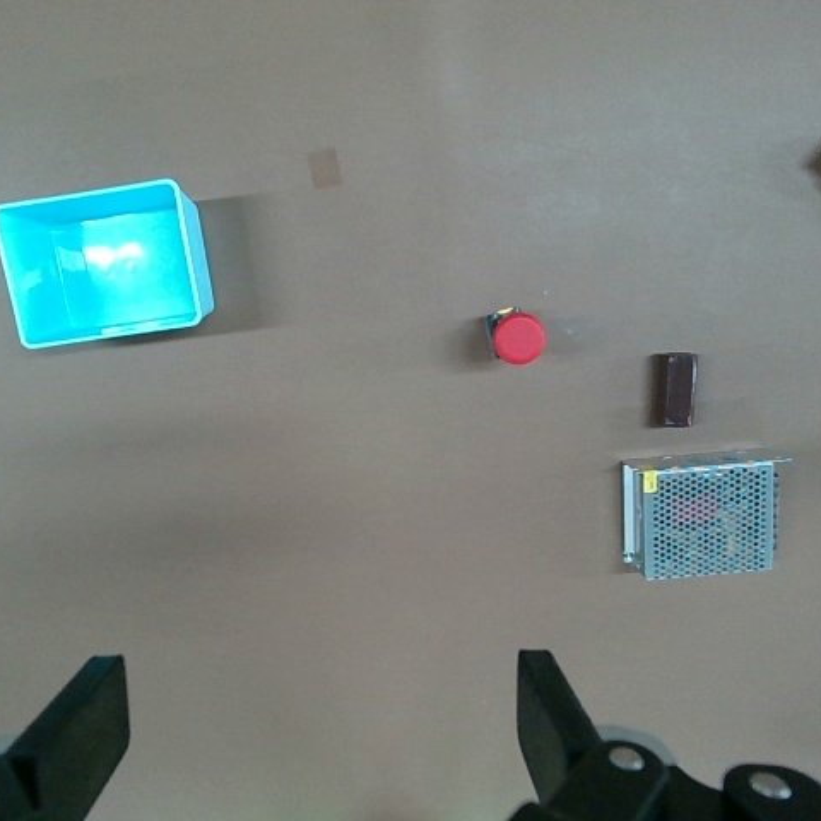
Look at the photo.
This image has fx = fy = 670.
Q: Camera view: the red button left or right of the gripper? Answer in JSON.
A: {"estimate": "right"}
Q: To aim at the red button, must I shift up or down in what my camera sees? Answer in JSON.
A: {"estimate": "up"}
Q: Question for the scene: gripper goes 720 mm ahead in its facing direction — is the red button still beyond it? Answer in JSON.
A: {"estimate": false}
